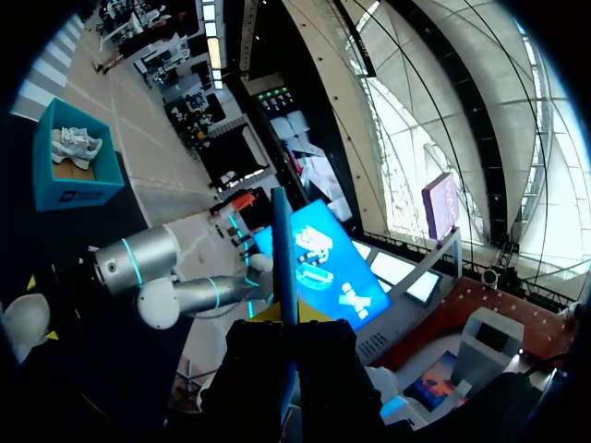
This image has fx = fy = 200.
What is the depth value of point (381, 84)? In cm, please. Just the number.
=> 422.9
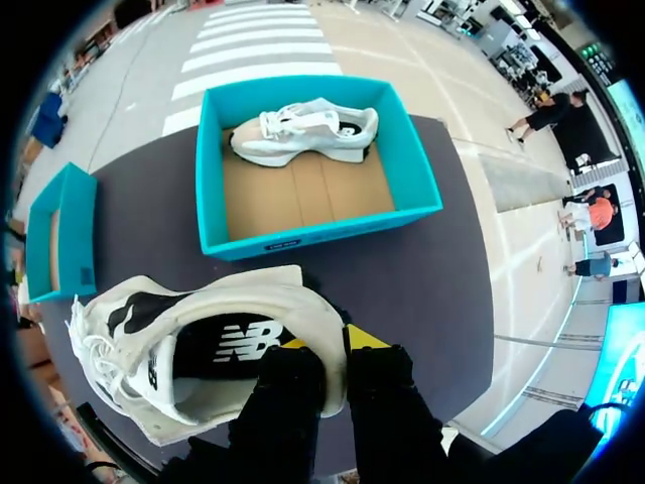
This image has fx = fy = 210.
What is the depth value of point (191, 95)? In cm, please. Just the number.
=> 51.5
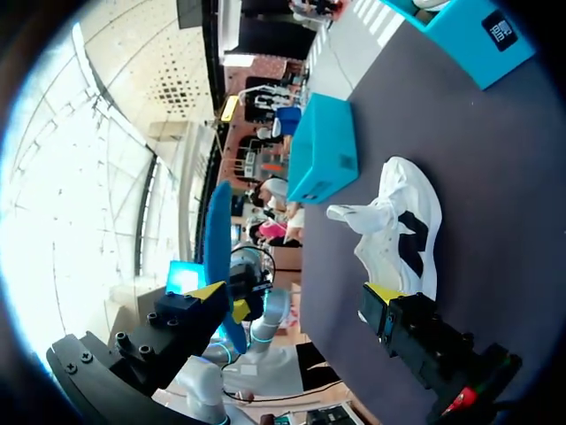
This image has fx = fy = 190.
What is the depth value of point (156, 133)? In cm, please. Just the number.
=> 464.9
